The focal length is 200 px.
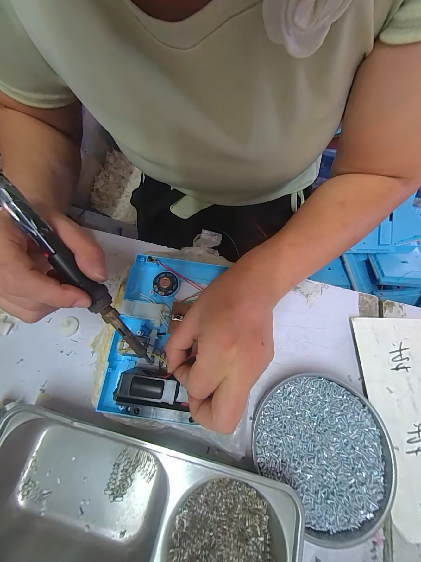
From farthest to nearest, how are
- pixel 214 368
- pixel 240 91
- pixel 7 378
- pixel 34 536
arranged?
pixel 7 378
pixel 34 536
pixel 240 91
pixel 214 368

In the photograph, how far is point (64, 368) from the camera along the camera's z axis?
0.789 ft

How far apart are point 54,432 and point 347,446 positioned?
0.306 metres

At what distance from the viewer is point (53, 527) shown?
0.196 metres

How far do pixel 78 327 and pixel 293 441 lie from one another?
27.6cm

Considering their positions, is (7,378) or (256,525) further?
(7,378)

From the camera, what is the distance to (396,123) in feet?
0.576

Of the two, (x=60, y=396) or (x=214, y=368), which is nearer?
(x=214, y=368)

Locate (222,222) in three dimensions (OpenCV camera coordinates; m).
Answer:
(0.021, -0.099, 0.346)

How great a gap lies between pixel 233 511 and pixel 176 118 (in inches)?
14.20

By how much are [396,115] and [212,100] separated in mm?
155

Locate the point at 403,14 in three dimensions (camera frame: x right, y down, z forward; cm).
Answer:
(12.3, -16.9, 13.0)

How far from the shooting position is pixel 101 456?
21.1 cm

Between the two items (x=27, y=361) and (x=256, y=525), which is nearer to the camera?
(x=256, y=525)

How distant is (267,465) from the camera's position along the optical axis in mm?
199

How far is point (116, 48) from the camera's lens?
0.504ft

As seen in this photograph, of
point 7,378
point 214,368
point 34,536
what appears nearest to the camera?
point 214,368

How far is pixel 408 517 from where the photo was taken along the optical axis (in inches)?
7.81

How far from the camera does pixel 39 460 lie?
0.209 m

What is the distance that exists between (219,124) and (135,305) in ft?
0.641

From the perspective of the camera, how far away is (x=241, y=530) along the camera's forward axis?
182 mm

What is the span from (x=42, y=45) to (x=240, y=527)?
17.54 inches

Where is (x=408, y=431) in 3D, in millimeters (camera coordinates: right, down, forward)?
(216, 164, 223)
